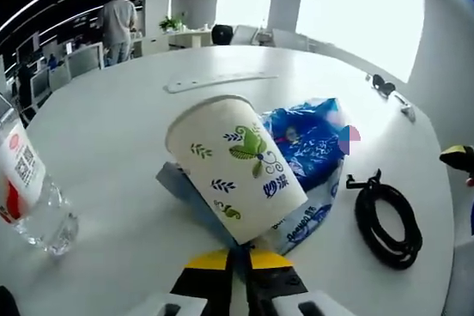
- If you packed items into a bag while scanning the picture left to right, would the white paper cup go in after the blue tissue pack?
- No.
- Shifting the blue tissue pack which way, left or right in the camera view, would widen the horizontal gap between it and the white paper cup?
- Right.
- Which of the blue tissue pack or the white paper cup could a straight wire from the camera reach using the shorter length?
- The white paper cup.
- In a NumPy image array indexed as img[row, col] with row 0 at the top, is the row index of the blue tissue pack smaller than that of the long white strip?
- No.
